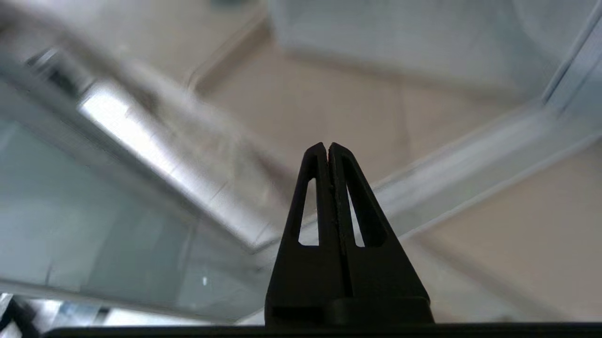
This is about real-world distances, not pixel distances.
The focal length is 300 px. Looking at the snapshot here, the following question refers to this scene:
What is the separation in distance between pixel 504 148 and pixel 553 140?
45mm

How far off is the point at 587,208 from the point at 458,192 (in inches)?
4.05

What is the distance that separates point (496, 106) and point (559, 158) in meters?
0.080

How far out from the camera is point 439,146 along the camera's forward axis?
331 millimetres

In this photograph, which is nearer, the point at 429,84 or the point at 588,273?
the point at 588,273

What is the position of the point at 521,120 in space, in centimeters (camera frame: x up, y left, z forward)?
(5.3, -23.0, 31.8)

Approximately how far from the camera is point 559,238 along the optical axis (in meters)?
0.262

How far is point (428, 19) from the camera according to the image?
1.171 ft

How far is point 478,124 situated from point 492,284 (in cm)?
16.5

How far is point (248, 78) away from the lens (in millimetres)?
471

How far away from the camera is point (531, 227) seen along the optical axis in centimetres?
27.1

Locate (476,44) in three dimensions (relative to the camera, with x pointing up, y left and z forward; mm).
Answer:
(133, -184, 321)

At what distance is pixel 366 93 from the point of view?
0.393 metres

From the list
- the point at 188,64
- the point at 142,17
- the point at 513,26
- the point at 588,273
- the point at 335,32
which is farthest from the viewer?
the point at 142,17

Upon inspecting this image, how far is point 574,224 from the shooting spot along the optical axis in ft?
0.865

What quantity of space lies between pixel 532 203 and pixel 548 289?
7.5cm

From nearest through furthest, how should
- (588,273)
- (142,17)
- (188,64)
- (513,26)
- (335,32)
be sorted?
(588,273)
(513,26)
(335,32)
(188,64)
(142,17)

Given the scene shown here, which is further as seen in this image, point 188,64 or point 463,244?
point 188,64

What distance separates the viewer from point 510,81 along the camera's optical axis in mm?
317

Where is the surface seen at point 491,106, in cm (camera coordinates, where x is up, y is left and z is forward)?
(7.1, -20.8, 33.5)

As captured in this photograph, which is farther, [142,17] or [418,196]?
[142,17]

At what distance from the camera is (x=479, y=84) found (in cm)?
34.1

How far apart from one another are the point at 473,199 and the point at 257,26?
0.403 metres
